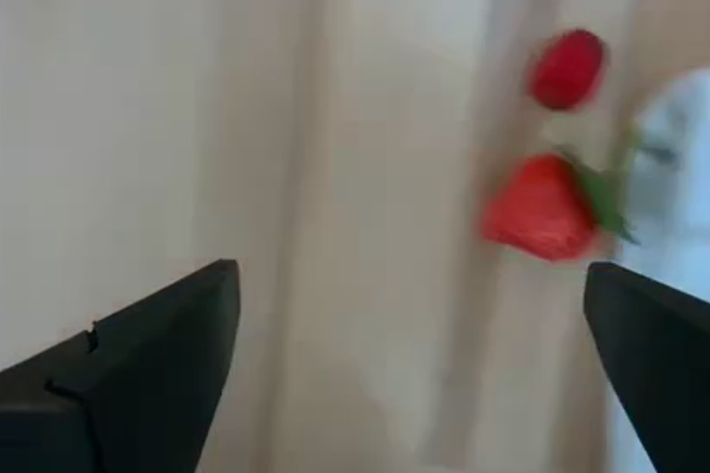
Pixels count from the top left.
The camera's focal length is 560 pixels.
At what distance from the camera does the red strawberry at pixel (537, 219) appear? It's 0.167 m away.
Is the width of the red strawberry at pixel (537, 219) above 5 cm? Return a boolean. false
